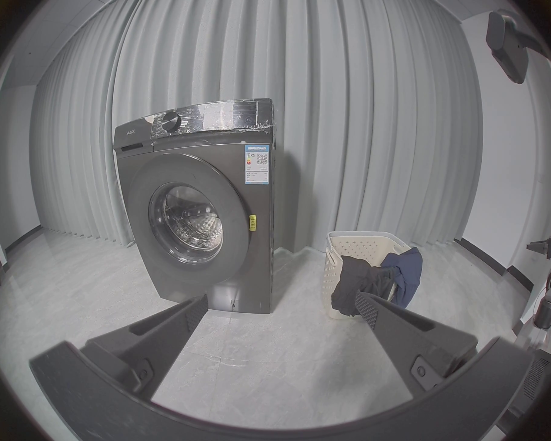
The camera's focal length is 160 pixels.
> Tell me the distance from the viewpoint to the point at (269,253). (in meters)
The point at (269,253) sits about 0.534 meters away.
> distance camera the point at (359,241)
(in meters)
Estimated at 0.741 meters.
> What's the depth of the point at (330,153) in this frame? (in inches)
It's about 35.8 inches away.
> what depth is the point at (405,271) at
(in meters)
0.467 meters or so.
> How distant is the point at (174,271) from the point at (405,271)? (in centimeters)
I get 90.6 centimeters.
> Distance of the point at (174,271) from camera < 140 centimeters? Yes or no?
yes
